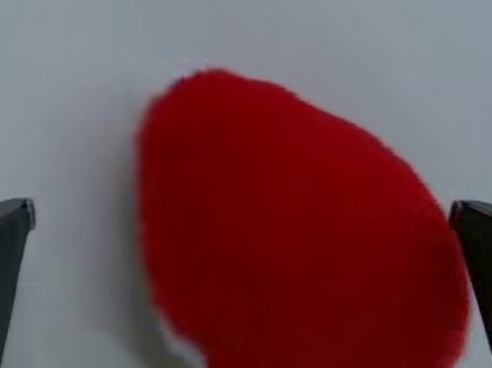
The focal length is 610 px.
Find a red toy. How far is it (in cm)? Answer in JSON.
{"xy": [300, 265], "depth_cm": 9.3}
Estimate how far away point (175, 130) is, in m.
0.115
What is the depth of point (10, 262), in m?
0.089
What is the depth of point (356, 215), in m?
0.097
